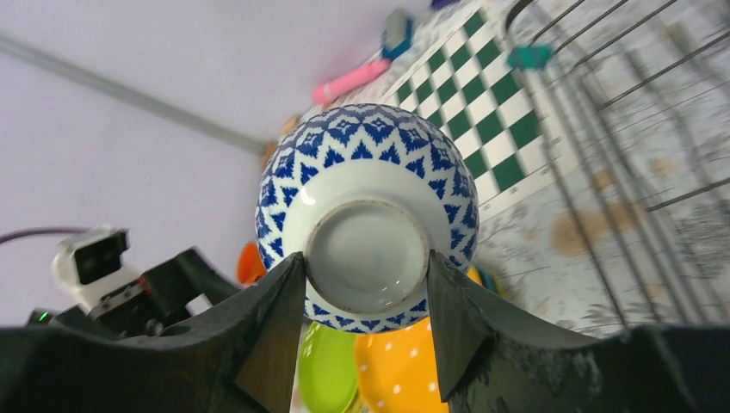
1. In terms of distance to the camera, which is greater: the point at [285, 128] or the point at [488, 71]? Answer in a sentence.
The point at [285, 128] is further.
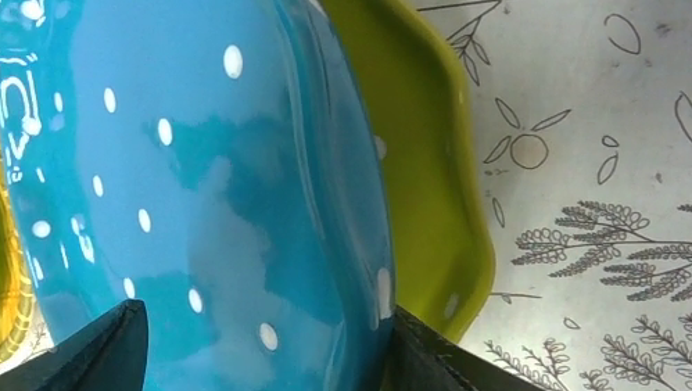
2. In terms of distance to the camera, which is greater: the point at [631, 29] or the point at [3, 261]? Answer in a sentence.
The point at [3, 261] is further.
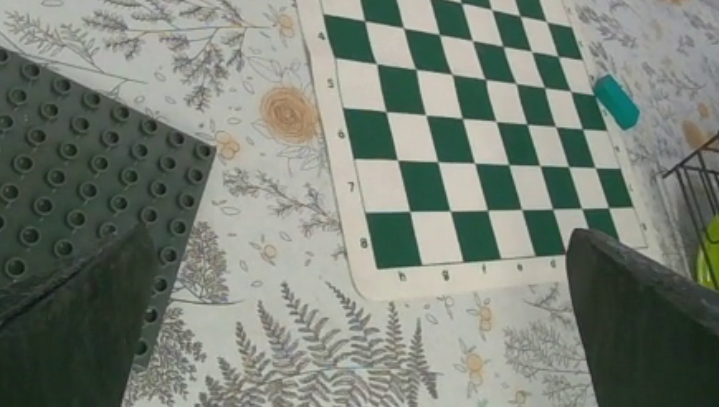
3. In terms of distance to the camera, which is greater: the point at [457, 22] or the point at [380, 397]? Answer in a sentence.
The point at [457, 22] is further.
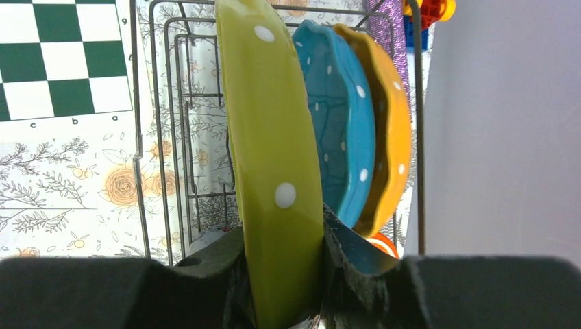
4. In terms of distance to the camera, which is greater: the point at [106, 113] or the point at [383, 109]? Answer in a sentence.
The point at [106, 113] is further.
